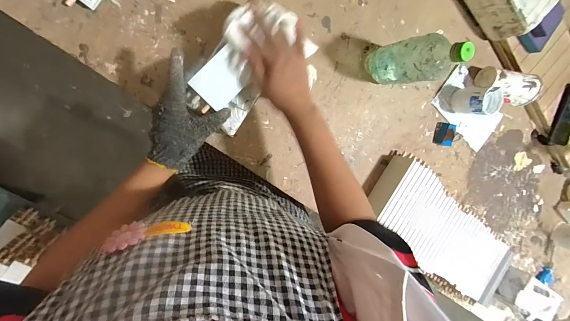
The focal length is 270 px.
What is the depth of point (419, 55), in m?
0.48
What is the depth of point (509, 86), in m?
0.67
